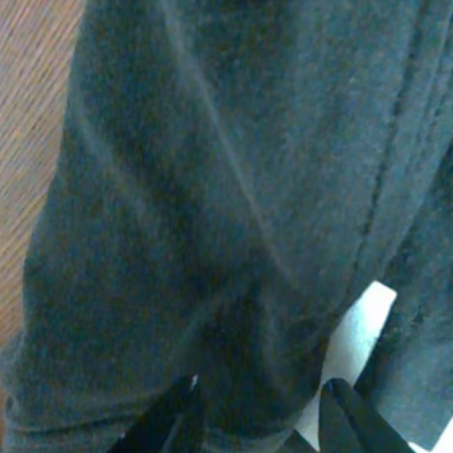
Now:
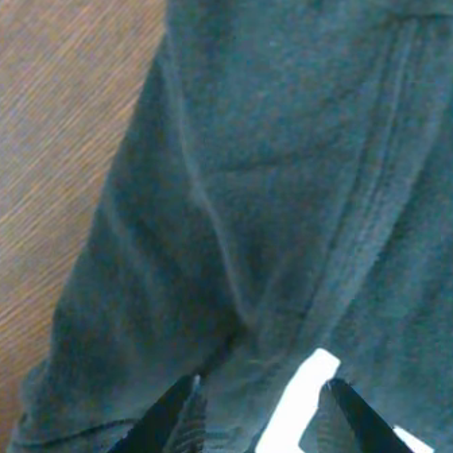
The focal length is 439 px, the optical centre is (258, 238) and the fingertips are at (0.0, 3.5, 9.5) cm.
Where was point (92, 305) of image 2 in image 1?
[72, 253]
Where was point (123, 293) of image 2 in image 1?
[111, 232]
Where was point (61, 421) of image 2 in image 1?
[54, 404]
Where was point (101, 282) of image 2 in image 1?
[82, 220]
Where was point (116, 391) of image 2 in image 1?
[117, 359]
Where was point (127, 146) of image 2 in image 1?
[90, 28]
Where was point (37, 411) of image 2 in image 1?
[22, 394]
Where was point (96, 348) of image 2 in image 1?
[84, 308]
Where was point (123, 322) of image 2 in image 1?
[117, 271]
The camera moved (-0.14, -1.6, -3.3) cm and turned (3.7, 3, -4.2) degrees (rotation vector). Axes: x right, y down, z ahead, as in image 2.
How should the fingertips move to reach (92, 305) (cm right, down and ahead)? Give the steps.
Same point in image 1: (72, 253)
Lens distortion: small
With the camera's turn undone = (72, 253) rotated by (-3.7, -3, 4.2) degrees = (42, 267)
Shift in x = 42 - 92 = -50 px
Pixels from centre = 42 - 258 = -216 px
Depth = (focal length * move right - pixels from centre * move ahead) / shift = (439 * (-0.14) - (-216) * (-3.3)) / (-50) = (-61.46 - 712.8) / (-50) = -774.26 / (-50) = 15.5 cm
Right of the camera = (x - centre x) * depth / focal length = (92 - 258) * 15.5 / 439 = -5.9 cm
Down from the camera = (y - centre y) * depth / focal length = (305 - 238) * 15.5 / 439 = 2.4 cm
Offset = (right, down, depth) - fingertips = (-5.9, 2.4, 15.5) - (0.0, 3.5, 9.5) = (-5.9, -1.1, 6.0) cm
Is that point where the fingertips would close? no
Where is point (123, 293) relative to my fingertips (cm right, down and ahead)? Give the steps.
Same point in image 1: (111, 232)
Lens distortion: small
With the camera's turn undone = (111, 232) rotated by (-3.7, -3, 4.2) degrees = (85, 249)
Shift in y = 249 - 293 = -44 px
Pixels from centre = 249 - 238 = 11 px
Depth = (focal length * move down - pixels from centre * move ahead) / shift = (439 * (-1.6) - 11 * (-3.3)) / (-44) = (-702.4 - (-36.3)) / (-44) = -666.1 / (-44) = 15.1 cm
Right of the camera = (x - centre x) * depth / focal length = (123 - 258) * 15.1 / 439 = -4.6 cm
Down from the camera = (y - centre y) * depth / focal length = (293 - 238) * 15.1 / 439 = 1.9 cm
Offset = (right, down, depth) - fingertips = (-4.6, 1.9, 15.1) - (0.0, 3.5, 9.5) = (-4.6, -1.6, 5.6) cm
Is that point where the fingertips would close? no
